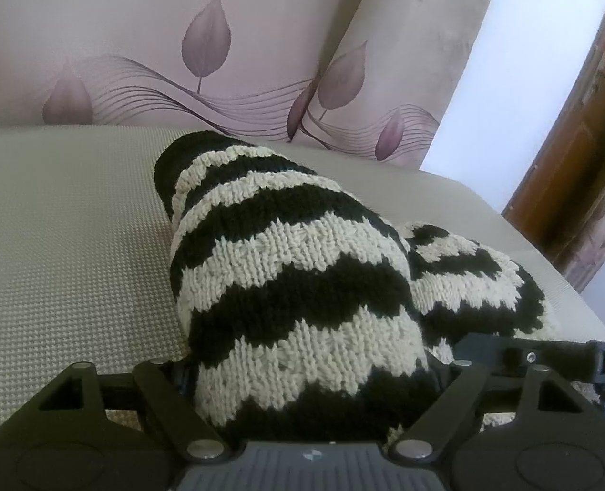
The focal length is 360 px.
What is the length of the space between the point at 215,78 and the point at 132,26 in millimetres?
109

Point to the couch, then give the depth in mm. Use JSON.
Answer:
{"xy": [53, 253], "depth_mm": 168}

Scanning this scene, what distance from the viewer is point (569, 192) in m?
0.906

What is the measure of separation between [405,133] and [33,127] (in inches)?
18.97

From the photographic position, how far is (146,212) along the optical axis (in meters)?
0.225

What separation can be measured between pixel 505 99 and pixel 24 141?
719mm

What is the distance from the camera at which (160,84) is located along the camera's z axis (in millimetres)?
314

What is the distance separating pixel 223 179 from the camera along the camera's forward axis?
0.443 ft

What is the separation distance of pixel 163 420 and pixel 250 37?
1.176 feet

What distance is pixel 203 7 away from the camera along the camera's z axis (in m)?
0.275

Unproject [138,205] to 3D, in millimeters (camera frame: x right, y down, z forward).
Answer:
(-114, -28, 228)

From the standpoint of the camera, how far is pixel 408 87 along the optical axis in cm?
43.4

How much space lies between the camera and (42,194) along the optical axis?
0.198 m

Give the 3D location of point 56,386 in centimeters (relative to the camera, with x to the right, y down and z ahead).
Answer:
(-6.6, 3.7, 7.2)

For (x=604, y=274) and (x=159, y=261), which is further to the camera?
(x=604, y=274)

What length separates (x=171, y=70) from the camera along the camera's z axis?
310mm

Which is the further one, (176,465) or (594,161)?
(594,161)

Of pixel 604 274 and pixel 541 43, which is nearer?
pixel 541 43
